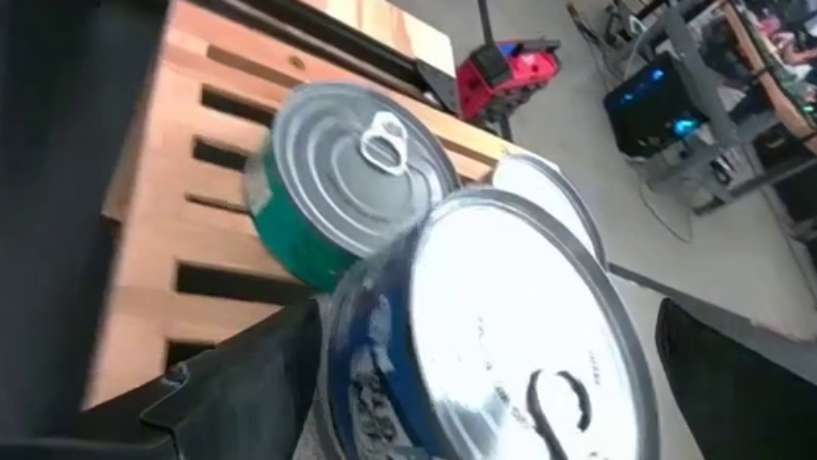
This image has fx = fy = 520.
### Name the side of the can at pixel 527,176 where the lid at pixel 368,176 is, left or right.
Left.

### If columns are counted from the image's left edge, is the lid at pixel 368,176's column number minus the can at pixel 527,176's negative or positive?
Negative.

